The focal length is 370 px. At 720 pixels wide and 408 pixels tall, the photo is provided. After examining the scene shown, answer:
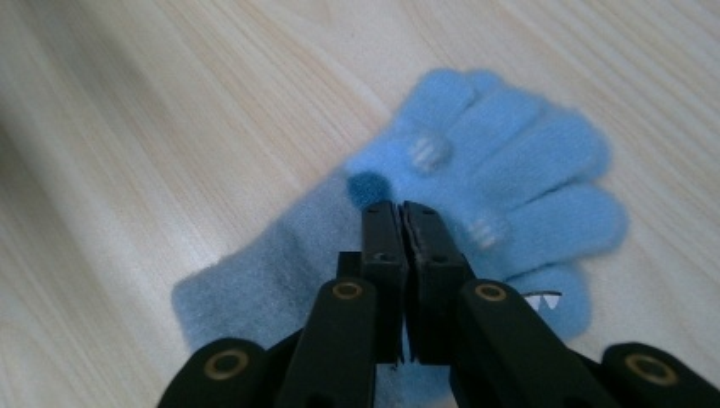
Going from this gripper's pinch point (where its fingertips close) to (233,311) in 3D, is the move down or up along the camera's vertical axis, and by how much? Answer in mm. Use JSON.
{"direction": "down", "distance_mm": 25}

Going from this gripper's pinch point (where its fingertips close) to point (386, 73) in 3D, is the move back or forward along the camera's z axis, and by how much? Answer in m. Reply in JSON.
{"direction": "forward", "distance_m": 0.028}

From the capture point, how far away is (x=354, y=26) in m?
0.146

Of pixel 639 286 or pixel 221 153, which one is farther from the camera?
pixel 221 153

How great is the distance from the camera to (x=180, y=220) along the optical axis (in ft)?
0.451

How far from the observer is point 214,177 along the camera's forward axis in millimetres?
139

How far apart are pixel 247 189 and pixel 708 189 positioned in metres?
0.156

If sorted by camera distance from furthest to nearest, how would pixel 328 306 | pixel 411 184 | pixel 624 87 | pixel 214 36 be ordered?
pixel 214 36
pixel 624 87
pixel 411 184
pixel 328 306

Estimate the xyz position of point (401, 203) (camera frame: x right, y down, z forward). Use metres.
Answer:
(0.011, 0.000, 0.097)

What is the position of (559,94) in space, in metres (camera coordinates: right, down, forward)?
(0.071, -0.039, 0.131)

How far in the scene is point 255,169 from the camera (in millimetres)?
138

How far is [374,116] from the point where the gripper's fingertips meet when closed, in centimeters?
4.6

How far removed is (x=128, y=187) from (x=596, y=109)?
176 mm

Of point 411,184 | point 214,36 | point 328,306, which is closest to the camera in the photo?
point 328,306

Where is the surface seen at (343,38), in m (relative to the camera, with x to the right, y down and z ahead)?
(-0.006, -0.065, 0.145)

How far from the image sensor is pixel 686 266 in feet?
0.378

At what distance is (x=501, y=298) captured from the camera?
0.065 m

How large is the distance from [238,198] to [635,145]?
0.140 m

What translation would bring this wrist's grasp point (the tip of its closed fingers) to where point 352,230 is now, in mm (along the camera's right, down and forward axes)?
(-11, 1, -13)

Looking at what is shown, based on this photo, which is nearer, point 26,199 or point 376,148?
point 376,148

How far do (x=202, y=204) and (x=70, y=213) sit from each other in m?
0.055

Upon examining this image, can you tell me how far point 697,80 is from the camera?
126 mm

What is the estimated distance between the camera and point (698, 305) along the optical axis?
113 mm

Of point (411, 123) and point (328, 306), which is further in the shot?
point (411, 123)

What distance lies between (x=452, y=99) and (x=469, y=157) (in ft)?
0.057

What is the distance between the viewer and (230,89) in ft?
0.480
